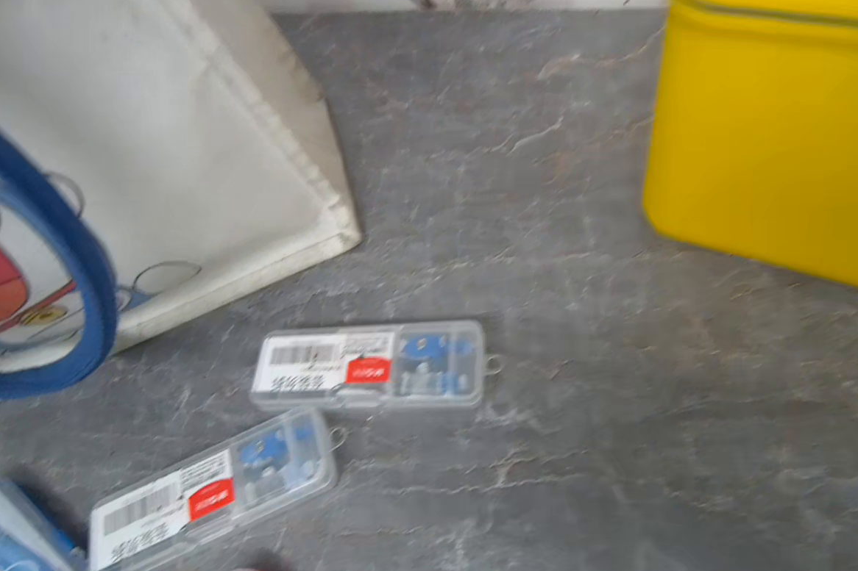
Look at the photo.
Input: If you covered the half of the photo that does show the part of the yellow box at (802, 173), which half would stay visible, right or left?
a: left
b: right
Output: a
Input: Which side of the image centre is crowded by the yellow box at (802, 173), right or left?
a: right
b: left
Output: a
